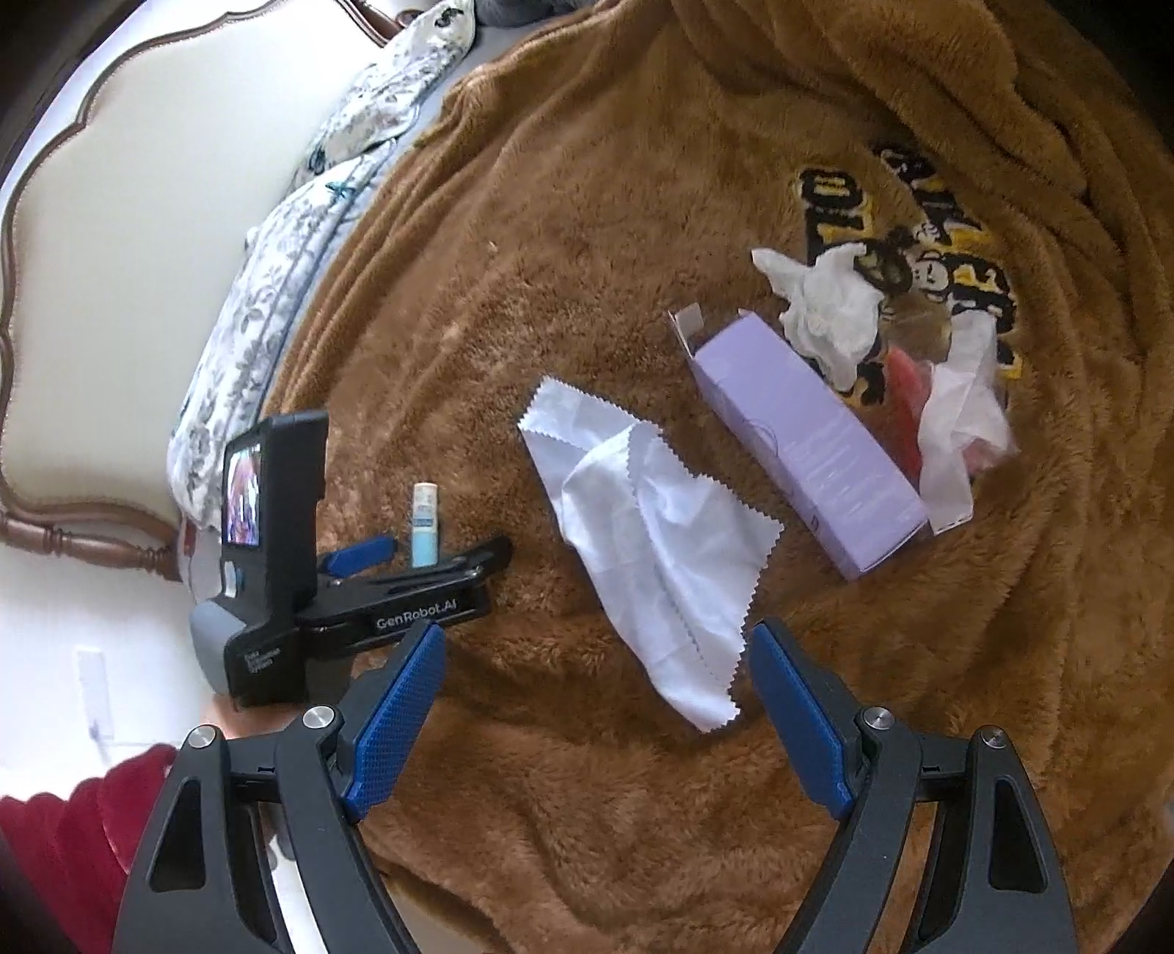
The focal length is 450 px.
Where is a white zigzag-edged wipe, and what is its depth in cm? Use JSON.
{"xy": [650, 535], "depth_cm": 18.5}
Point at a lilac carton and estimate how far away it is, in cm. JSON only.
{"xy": [807, 444], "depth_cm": 15.5}
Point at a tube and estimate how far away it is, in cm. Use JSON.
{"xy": [424, 525], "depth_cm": 27.0}
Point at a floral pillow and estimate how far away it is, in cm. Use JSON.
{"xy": [293, 243], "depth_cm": 48.6}
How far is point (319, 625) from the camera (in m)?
0.15
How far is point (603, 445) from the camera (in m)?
0.20
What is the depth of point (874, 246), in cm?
18.7
